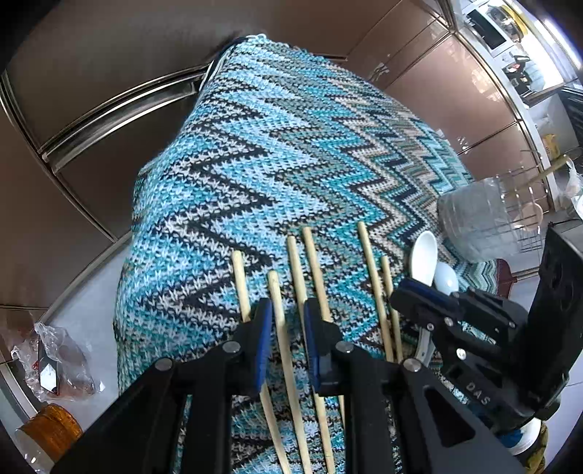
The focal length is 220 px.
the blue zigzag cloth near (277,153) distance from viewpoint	15.3 centimeters
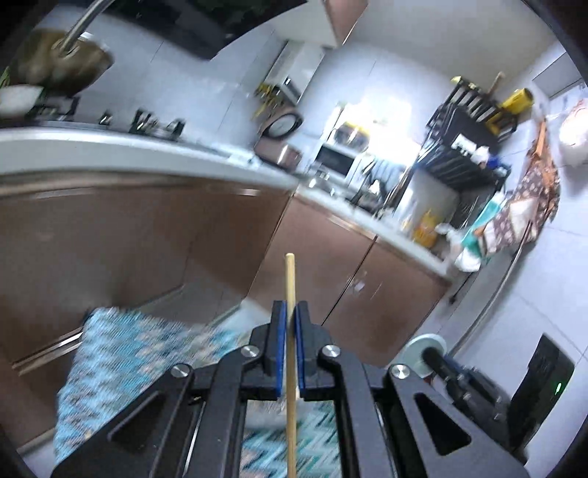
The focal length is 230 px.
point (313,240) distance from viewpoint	108.3 centimeters
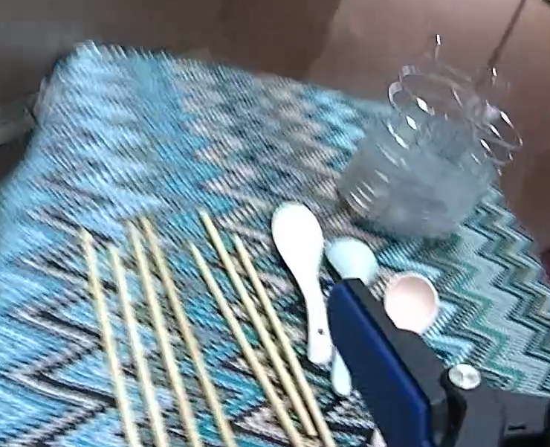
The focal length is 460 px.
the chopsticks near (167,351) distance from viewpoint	27.7 centimeters
